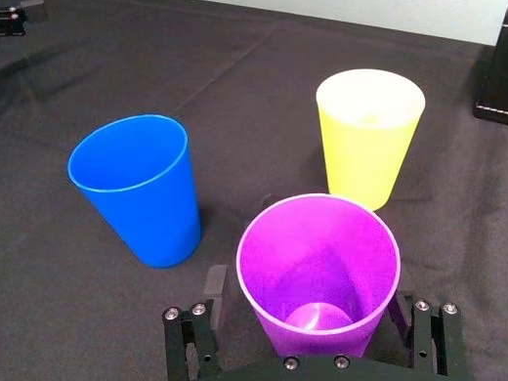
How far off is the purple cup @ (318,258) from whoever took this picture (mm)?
~194 mm
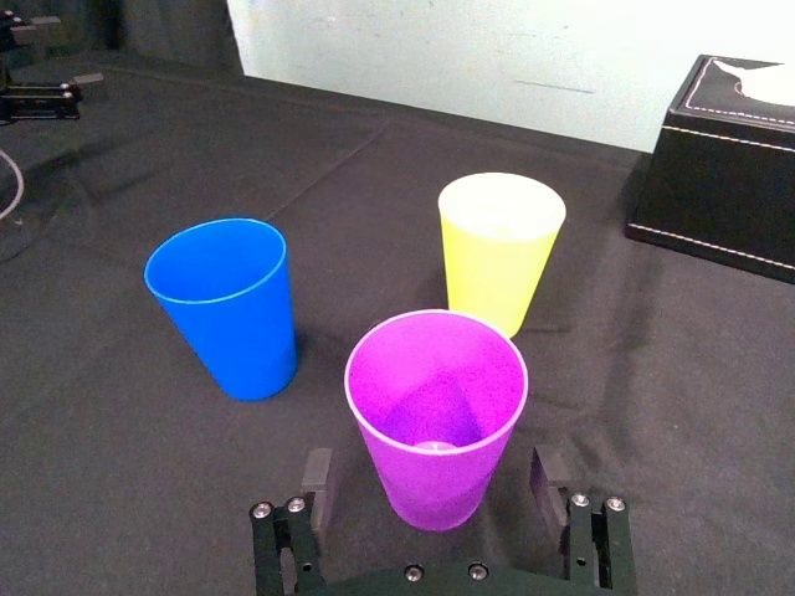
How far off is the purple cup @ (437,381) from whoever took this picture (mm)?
~213 mm
